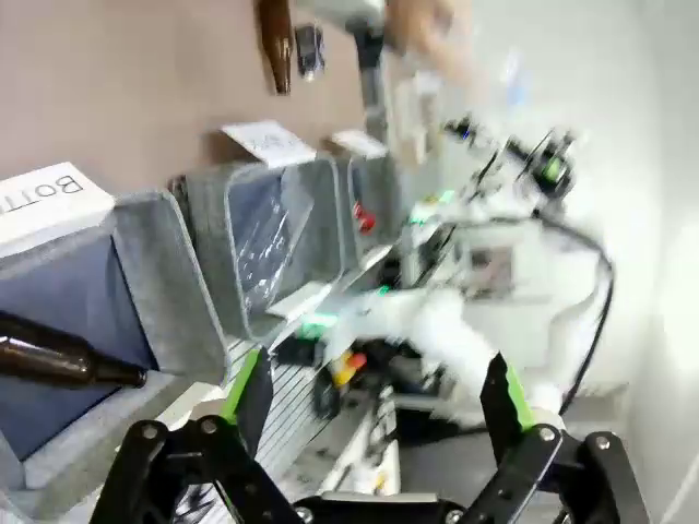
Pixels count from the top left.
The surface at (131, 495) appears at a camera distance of 7.3 centimetres.
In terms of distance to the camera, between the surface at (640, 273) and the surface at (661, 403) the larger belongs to the surface at (640, 273).
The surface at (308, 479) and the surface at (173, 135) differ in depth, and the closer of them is the surface at (173, 135).
